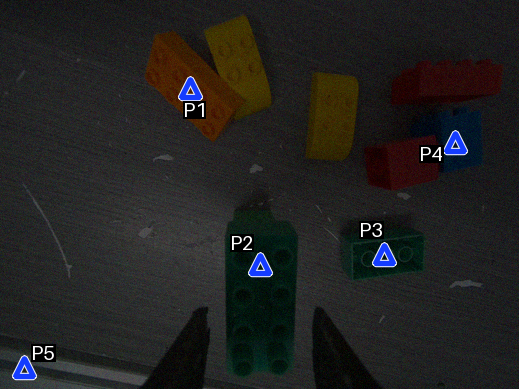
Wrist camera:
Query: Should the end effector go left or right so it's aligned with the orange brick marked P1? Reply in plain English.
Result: My answer: left.
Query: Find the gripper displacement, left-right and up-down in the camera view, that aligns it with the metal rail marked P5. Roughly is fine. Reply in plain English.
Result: 0.21 m to the left and 0.13 m down to line up with the metal rail marked P5.
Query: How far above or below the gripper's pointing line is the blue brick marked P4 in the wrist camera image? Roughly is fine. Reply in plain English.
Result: You need 0.04 m up.
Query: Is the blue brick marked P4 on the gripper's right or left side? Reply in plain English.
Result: Confirmed: right.
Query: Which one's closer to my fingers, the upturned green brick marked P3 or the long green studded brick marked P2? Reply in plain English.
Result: The long green studded brick is nearer.
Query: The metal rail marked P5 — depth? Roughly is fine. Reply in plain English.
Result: The metal rail marked P5 sits about 0.20 m away.
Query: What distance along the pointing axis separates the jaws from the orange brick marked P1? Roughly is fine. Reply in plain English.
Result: 0.10 m.
